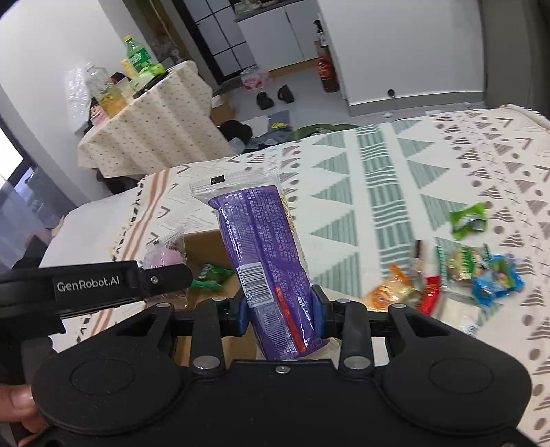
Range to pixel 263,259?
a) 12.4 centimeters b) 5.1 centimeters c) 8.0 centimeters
a
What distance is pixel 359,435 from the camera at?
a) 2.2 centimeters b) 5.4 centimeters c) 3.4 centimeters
c
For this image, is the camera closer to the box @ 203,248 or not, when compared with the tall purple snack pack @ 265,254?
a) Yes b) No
b
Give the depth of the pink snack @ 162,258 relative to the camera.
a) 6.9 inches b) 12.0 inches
a
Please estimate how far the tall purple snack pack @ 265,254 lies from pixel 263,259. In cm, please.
0.3 centimeters
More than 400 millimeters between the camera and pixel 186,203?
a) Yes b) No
a
